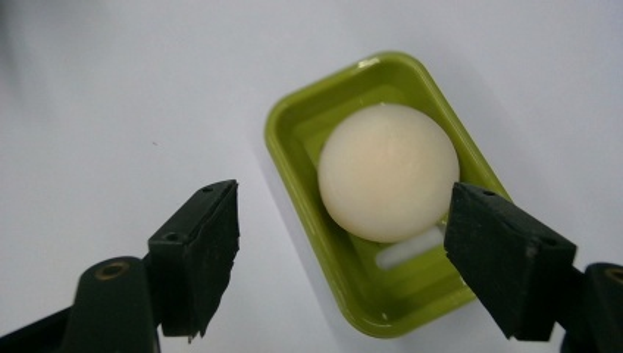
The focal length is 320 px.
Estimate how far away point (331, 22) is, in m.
0.220
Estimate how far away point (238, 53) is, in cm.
22.2
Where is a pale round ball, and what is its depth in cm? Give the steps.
Location: (390, 180)
Opposite edges: (364, 237), (411, 107)
Span in the image = √((411 − 364)² + (237 − 107)²) = 138 px
Actual span ≈ 6.6 cm
Depth = focal length × actual span ÷ span in the image = 320 × 6.6 ÷ 138 = 15.3 cm
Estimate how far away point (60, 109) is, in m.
0.228
